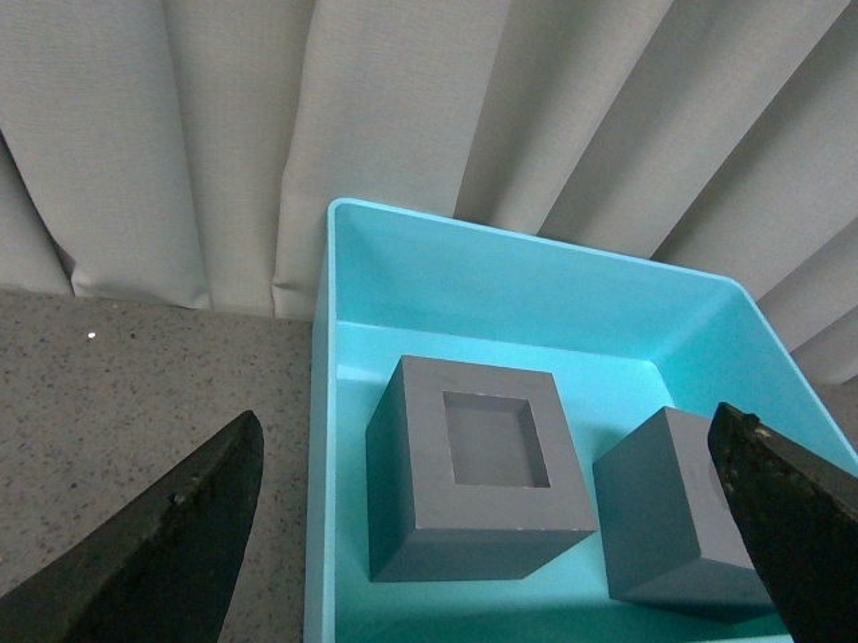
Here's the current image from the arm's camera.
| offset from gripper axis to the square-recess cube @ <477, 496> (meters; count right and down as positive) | 0.012, 0.113 |
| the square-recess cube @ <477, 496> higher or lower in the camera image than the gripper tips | lower |
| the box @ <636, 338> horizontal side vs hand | right |
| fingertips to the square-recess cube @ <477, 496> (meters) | 0.143 |
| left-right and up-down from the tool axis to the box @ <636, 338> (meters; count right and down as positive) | 0.164, 0.162 |
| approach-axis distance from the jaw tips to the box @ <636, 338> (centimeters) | 30.3 |
